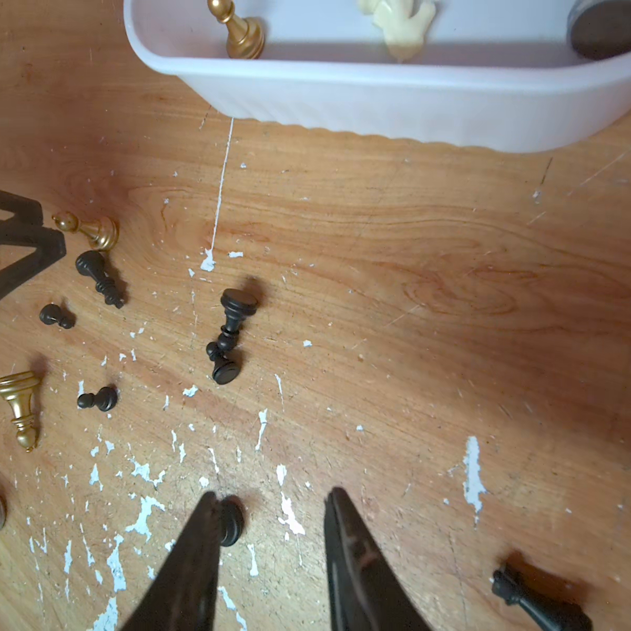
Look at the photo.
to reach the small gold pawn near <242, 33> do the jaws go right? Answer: no
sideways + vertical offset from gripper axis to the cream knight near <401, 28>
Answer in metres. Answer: right by 0.060 metres / up by 0.124 metres
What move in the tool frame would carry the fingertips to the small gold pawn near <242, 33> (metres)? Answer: left by 0.021 metres / up by 0.130 metres / forward by 0.192 metres
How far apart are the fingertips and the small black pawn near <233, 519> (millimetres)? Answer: about 115 millimetres
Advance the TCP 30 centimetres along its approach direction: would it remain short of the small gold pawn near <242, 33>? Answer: no
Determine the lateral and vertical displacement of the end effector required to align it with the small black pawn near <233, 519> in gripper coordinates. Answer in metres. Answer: left by 0.023 metres / down by 0.094 metres
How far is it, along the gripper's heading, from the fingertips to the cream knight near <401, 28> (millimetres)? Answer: about 148 millimetres
